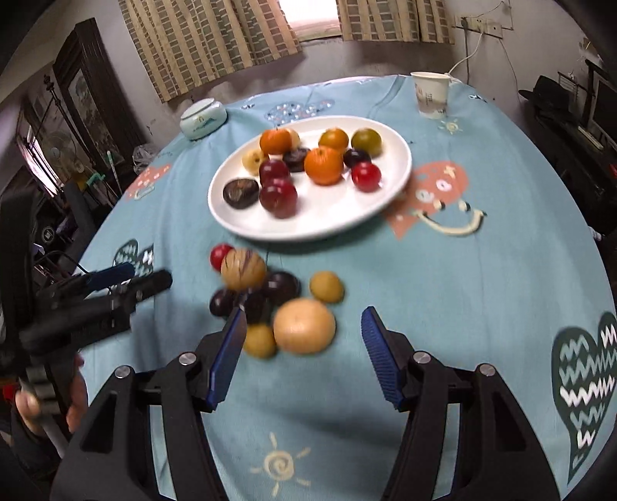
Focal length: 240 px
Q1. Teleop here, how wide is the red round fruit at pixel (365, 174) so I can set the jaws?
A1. Around 31 millimeters

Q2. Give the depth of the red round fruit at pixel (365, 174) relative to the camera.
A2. Around 234 millimeters

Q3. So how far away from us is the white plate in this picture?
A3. Around 249 millimeters

